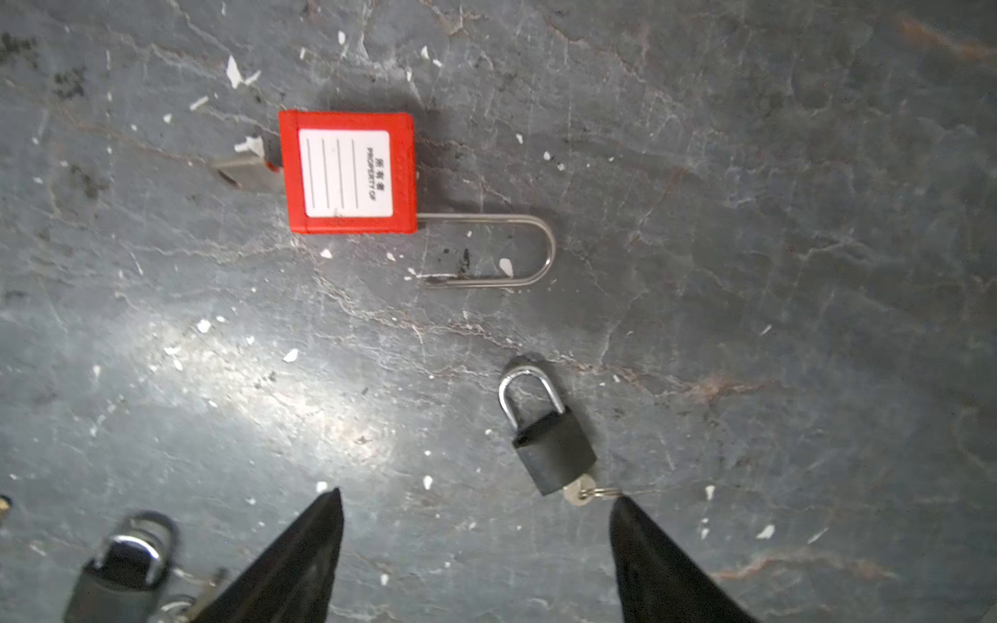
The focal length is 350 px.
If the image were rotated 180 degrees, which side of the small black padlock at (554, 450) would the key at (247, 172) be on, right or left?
right

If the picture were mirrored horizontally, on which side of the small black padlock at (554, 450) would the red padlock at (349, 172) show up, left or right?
right

